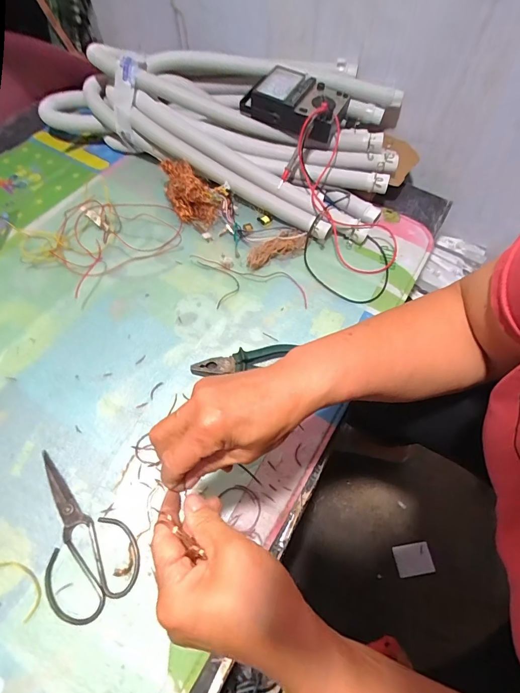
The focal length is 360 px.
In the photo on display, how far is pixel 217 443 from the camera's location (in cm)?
25.4

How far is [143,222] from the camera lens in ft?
2.189

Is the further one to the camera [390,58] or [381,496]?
[381,496]

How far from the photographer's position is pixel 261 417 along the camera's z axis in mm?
264

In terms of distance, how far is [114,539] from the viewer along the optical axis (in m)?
0.432

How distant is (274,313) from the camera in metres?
0.588

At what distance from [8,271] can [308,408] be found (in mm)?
587

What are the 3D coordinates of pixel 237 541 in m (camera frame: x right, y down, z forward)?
(-0.015, 0.128, 0.237)

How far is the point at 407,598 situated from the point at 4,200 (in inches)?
41.33

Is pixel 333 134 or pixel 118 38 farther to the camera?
pixel 118 38

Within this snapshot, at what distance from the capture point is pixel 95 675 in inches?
14.86

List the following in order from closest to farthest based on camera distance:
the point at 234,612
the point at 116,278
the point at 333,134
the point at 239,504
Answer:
1. the point at 234,612
2. the point at 239,504
3. the point at 116,278
4. the point at 333,134

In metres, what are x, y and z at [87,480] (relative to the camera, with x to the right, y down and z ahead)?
(-0.221, 0.170, 0.463)

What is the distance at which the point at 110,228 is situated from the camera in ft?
2.145

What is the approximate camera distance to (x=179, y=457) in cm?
25.8

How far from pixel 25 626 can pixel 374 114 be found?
37.73 inches

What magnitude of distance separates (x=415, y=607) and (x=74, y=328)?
2.491 ft

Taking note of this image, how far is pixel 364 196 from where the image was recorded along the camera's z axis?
695mm

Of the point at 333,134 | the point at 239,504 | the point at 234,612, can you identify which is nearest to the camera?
the point at 234,612

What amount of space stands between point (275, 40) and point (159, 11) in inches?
10.71

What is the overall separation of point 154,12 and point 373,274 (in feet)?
2.373

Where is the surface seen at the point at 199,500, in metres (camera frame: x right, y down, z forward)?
(-0.045, 0.115, 0.269)

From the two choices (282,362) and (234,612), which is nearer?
(234,612)
